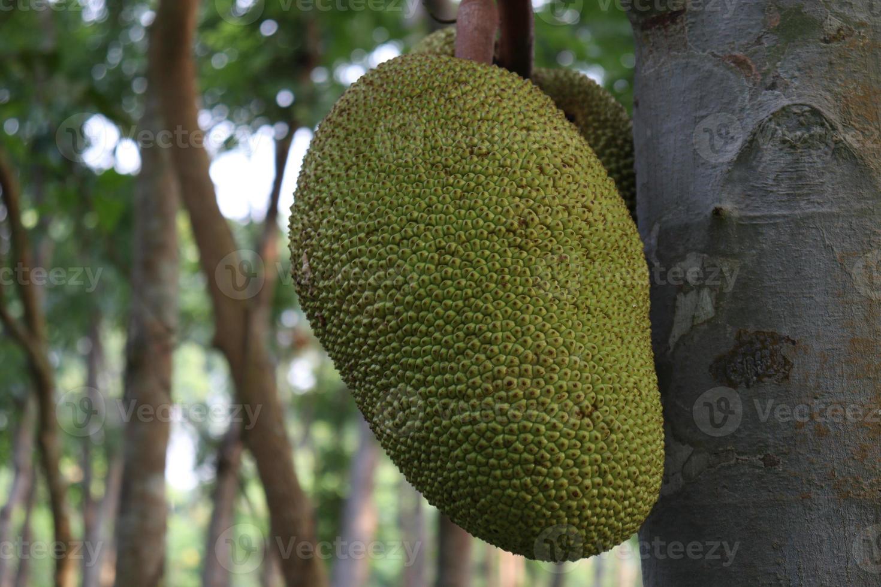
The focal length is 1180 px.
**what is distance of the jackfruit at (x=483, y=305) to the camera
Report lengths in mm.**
The depth is 799 millimetres.

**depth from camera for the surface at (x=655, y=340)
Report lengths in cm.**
It's about 86.0 centimetres away.

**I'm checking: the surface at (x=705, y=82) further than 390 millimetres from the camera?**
Yes

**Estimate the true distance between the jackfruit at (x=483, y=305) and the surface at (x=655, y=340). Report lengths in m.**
Around 0.143 metres, point to point.

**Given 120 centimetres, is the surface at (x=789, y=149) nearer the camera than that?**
Yes

